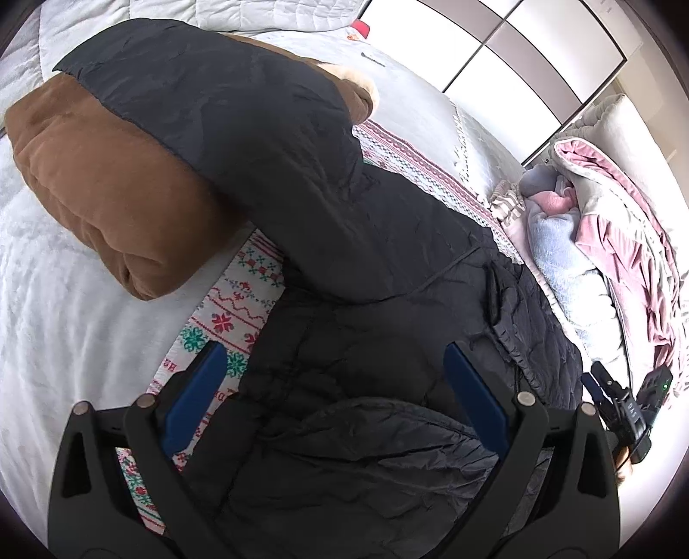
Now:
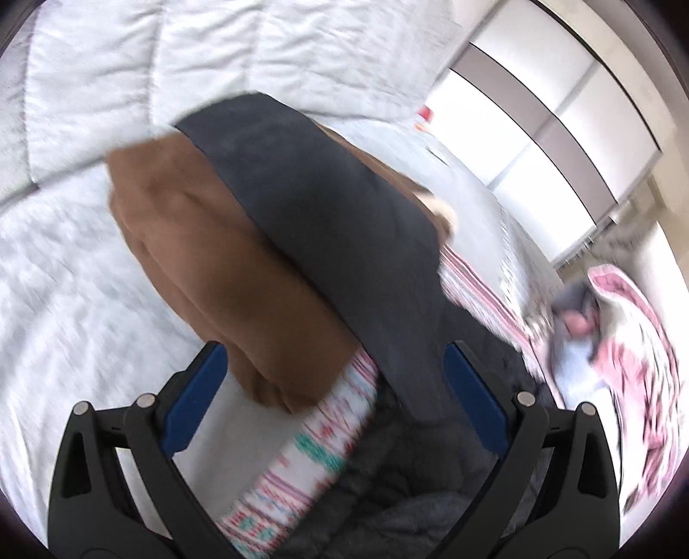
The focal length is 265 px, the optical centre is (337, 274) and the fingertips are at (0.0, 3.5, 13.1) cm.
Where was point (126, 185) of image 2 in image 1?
[16, 129]
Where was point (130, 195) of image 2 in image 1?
[21, 135]
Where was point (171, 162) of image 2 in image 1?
[50, 95]
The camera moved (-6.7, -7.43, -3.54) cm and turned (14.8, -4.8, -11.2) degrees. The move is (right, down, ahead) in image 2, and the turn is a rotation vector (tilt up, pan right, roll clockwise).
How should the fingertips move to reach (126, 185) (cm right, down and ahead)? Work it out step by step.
In image 1: (16, 129)
Lens distortion: too large to triangulate
Depth ≈ 14.0 cm
Right of the camera ≈ -15.5 cm
Down from the camera ≈ -6.5 cm
Offset = (right, down, depth) − fingertips = (-15.5, -6.5, 14.0) − (0.0, 3.5, 13.1) = (-15.5, -10.0, 0.9) cm
Would closing now pinch that exact spot? no
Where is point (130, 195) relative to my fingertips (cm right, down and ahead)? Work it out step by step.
In image 1: (21, 135)
Lens distortion: too large to triangulate
Depth ≈ 14.0 cm
Right of the camera ≈ -14.8 cm
Down from the camera ≈ -5.7 cm
Offset = (right, down, depth) − fingertips = (-14.8, -5.7, 14.0) − (0.0, 3.5, 13.1) = (-14.8, -9.2, 0.9) cm
Would closing now pinch that exact spot? no
